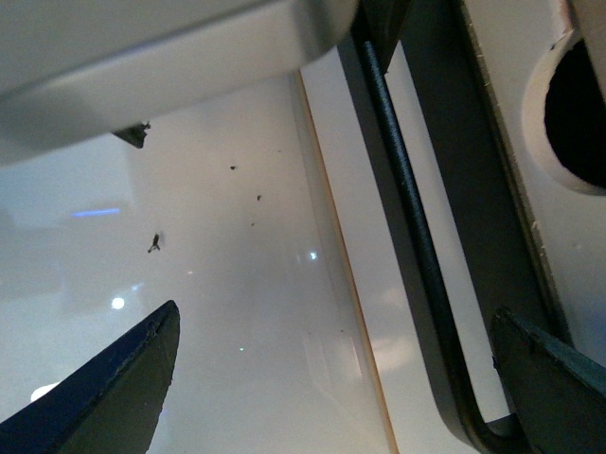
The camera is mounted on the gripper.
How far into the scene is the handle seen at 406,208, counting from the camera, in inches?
~4.1 in.
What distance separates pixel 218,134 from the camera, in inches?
~10.8 in.
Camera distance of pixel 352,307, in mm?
~283 mm.
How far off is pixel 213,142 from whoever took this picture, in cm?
~27.2 cm.
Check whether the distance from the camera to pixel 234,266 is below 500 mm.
Yes.
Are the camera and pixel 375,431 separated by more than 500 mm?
No.
